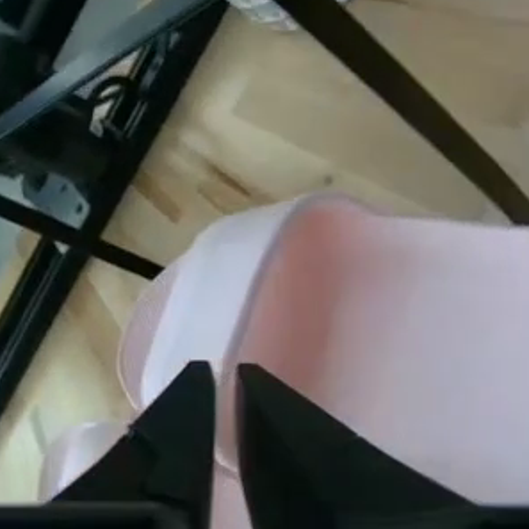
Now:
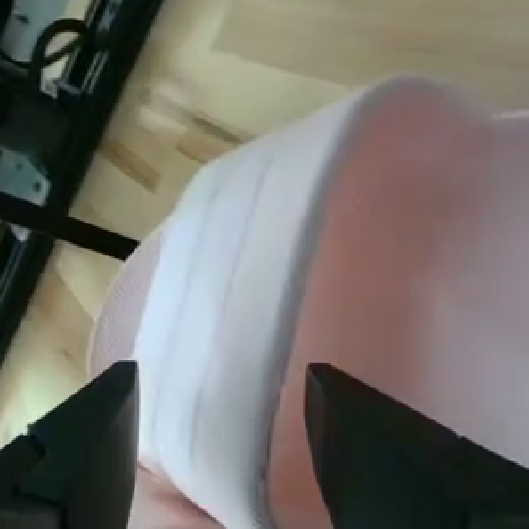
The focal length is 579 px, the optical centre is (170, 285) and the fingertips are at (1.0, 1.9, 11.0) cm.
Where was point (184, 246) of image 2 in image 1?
[190, 281]
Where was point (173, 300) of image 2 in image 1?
[178, 318]
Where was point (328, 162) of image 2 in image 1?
[277, 243]
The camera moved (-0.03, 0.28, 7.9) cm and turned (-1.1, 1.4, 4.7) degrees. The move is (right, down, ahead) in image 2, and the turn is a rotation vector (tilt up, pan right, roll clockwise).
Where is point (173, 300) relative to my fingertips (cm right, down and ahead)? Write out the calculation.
In image 1: (178, 318)
Lens distortion: small
With the camera's turn undone = (178, 318) rotated by (1.1, -1.4, -4.7) degrees = (166, 307)
Disparity in x = 166 - 173 = -7 px, too small to triangulate
Depth ~ 13.6 cm
Right of the camera = (x - centre x) * depth / focal length = (173 - 170) * 13.6 / 579 = 0.1 cm
Down from the camera = (y - centre y) * depth / focal length = (300 - 285) * 13.6 / 579 = 0.4 cm
From the fingertips = (right, down, depth) - fingertips = (0.1, 0.4, 13.6) - (1.0, 1.9, 11.0) = (-0.9, -1.5, 2.6) cm
Would closing now pinch that exact spot? no
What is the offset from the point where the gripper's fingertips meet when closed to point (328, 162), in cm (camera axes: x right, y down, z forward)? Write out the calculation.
In image 1: (277, 243)
Lens distortion: small
With the camera's turn undone = (277, 243) rotated by (1.1, -1.4, -4.7) degrees = (258, 224)
Disparity in x = 258 - 328 = -70 px
Pixels from centre = 258 - 170 = 88 px
Depth = (focal length * move right - pixels from centre * move ahead) / disparity = (579 * (-0.03) - 88 * 7.9) / (-70) = (-17.37 - 695.2) / (-70) = -712.57 / (-70) = 10.2 cm
Right of the camera = (x - centre x) * depth / focal length = (328 - 170) * 10.2 / 579 = 2.8 cm
Down from the camera = (y - centre y) * depth / focal length = (162 - 285) * 10.2 / 579 = -2.2 cm
From the fingertips = (right, down, depth) - fingertips = (2.8, -2.2, 10.2) - (1.0, 1.9, 11.0) = (1.8, -4.1, -0.8) cm
Would closing now pinch that exact spot? no
